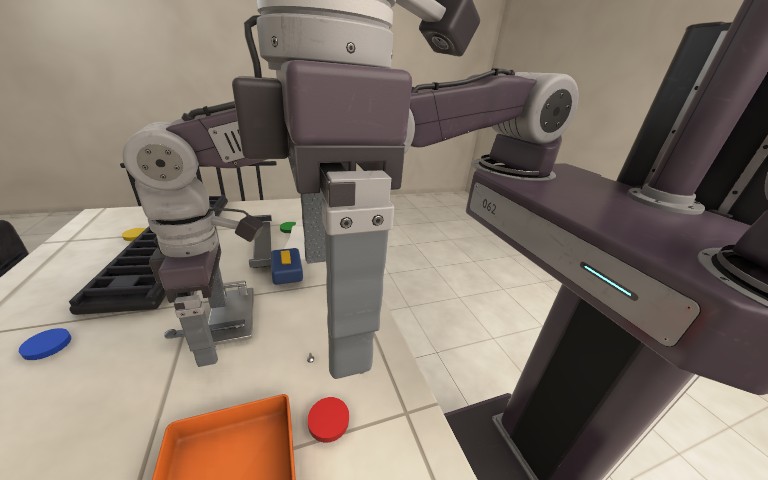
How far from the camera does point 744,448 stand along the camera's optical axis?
1171mm

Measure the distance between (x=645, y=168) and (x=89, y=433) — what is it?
0.87 meters

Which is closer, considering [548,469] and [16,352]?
[16,352]

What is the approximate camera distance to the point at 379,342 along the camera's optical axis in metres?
0.50

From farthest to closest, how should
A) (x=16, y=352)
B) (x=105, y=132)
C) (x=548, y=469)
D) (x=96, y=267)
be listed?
(x=105, y=132)
(x=548, y=469)
(x=96, y=267)
(x=16, y=352)

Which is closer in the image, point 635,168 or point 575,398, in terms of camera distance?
point 635,168

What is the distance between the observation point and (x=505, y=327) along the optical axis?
1.66 meters

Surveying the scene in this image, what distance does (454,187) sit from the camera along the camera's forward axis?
3598 mm

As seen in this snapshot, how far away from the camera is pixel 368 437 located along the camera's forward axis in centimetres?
36.9

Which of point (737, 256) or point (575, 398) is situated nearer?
point (737, 256)

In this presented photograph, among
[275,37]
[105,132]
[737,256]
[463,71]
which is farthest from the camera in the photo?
[463,71]

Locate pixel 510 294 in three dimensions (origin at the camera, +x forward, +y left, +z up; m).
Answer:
(1.921, -0.815, -0.351)

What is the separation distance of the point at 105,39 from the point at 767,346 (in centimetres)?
321.2

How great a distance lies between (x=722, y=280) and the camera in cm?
25.9

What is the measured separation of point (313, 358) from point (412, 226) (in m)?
2.28

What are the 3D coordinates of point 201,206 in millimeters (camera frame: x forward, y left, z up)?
(353, 216, 40)

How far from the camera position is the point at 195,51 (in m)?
2.23

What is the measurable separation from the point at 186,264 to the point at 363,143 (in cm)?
33.3

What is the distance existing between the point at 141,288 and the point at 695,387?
2.17 metres

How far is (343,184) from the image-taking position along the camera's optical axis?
110 mm

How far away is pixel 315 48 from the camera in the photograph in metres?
0.12

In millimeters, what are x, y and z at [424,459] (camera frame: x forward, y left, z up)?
(352, -48, -259)

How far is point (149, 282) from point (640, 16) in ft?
9.06
